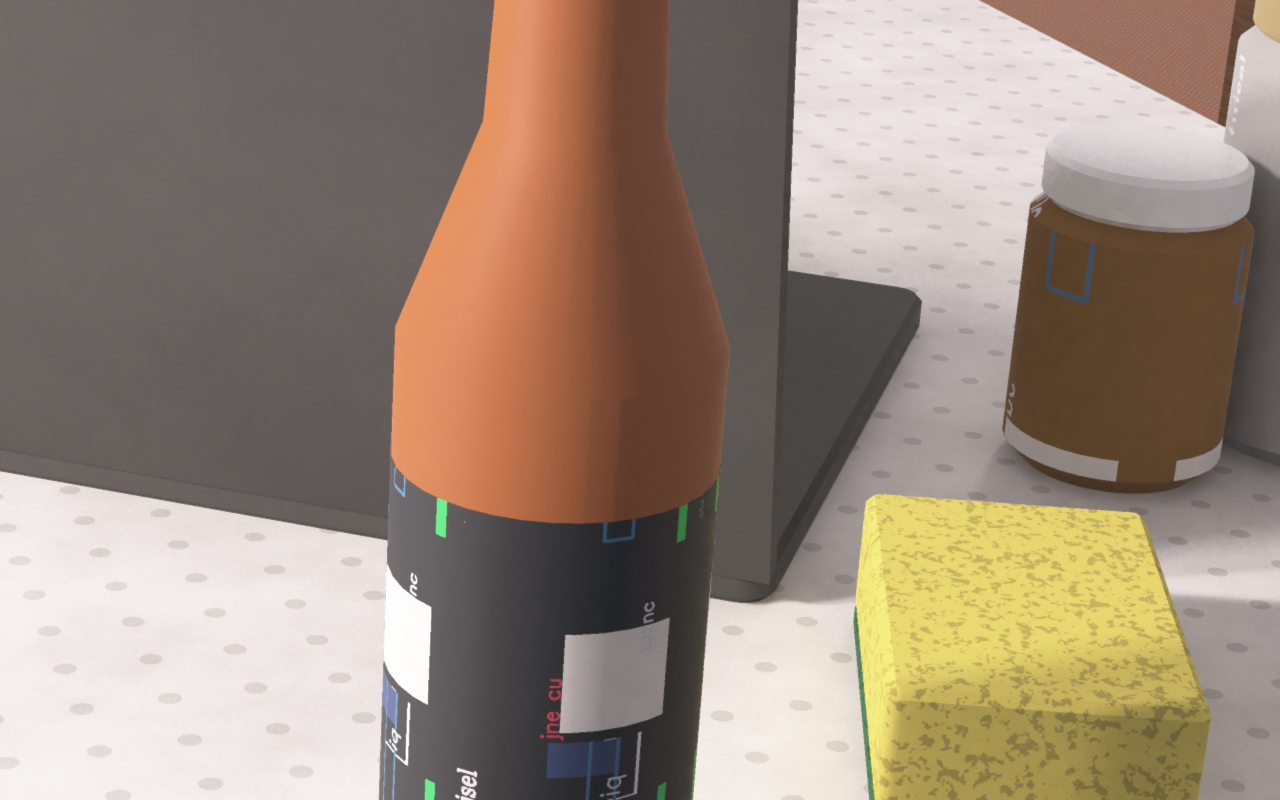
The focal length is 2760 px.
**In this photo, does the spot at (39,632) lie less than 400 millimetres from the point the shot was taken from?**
no

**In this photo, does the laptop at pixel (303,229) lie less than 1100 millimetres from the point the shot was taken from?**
yes

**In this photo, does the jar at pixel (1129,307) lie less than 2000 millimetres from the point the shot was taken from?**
yes

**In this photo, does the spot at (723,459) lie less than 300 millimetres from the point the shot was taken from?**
no

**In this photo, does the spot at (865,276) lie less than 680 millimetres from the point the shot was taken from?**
no

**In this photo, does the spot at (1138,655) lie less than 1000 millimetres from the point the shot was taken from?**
yes

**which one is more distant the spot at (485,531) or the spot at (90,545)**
The spot at (90,545) is the more distant one.

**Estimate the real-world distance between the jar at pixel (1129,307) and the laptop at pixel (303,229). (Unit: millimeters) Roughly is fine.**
Best guess: 237 millimetres.

